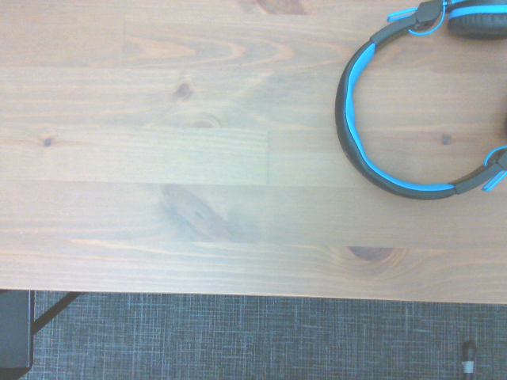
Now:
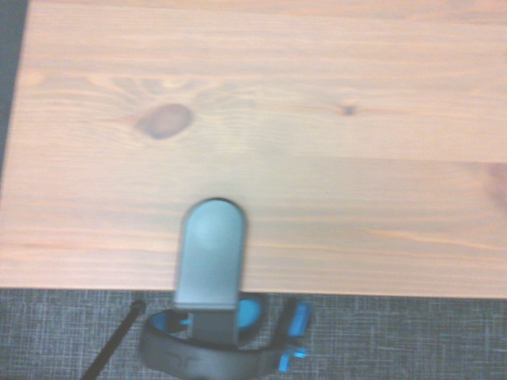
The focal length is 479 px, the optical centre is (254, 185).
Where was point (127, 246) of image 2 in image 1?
out of view
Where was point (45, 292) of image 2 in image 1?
out of view
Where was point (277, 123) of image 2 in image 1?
out of view
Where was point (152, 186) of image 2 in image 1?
out of view
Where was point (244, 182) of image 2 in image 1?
out of view
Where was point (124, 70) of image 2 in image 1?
out of view
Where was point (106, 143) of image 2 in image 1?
out of view
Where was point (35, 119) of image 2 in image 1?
out of view
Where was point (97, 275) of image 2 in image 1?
out of view
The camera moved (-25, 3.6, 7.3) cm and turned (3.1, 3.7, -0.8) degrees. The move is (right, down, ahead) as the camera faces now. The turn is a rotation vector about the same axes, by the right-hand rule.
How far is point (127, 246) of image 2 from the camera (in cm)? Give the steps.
In image 1: out of view, so can't triangulate
Estimated depth ≈ 29.4 cm
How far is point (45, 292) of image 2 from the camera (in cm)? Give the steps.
In image 1: out of view, so can't triangulate
Estimated depth ≈ 82.2 cm
